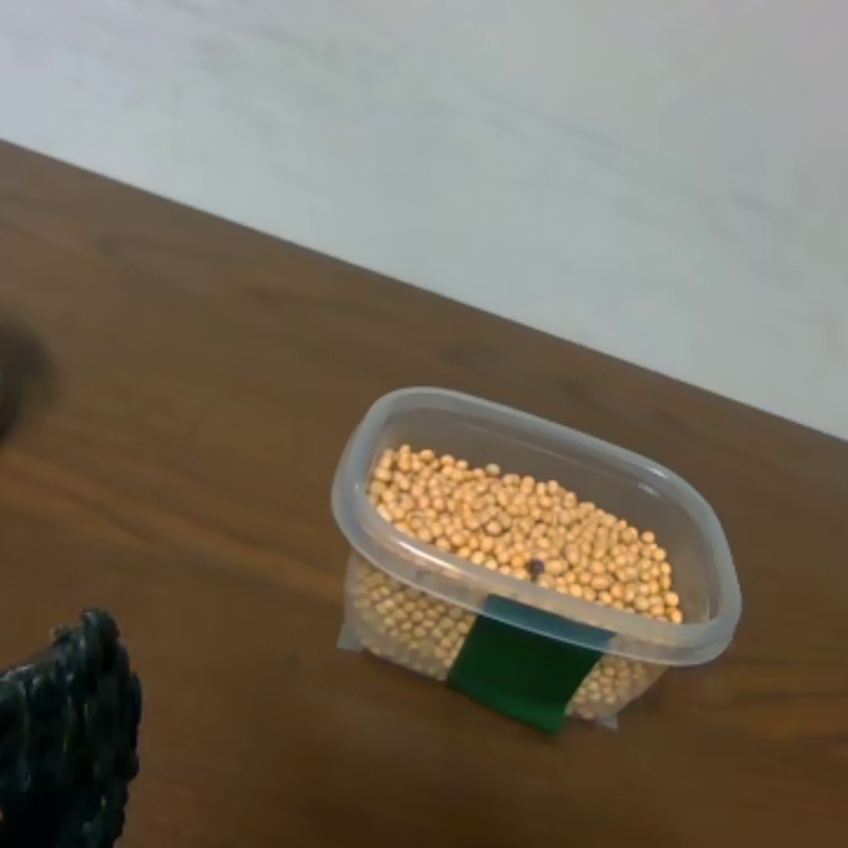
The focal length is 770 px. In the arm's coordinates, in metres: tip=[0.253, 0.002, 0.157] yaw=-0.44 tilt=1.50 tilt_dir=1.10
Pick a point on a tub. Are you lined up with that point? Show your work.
Tub: at (531, 637)
Where the gripper would land if it went straight down: below the picture
Error right in the picture ~ 0.049 m
Error up in the picture ~ 0.135 m
Picture right, in the arm's axes = (cos(yaw), sin(yaw)) = (cos(-0.44), sin(-0.44)) = (0.905, -0.426)
Picture up, in the arm's axes = (-sin(yaw), cos(yaw)) = (0.426, 0.905)
Move = error right * picture right + error up * picture up = 0.049 * (0.905, -0.426) + 0.135 * (0.426, 0.905) = (0.102, 0.101) m
Goal = tip + move = (0.253, 0.002) + (0.102, 0.101) = (0.355, 0.103) m
Distance to move = sqrt(0.102**2 + 0.101**2) = 0.144 m
Lined up (within 0.02 m)? 0.144 >= 0.02, so no
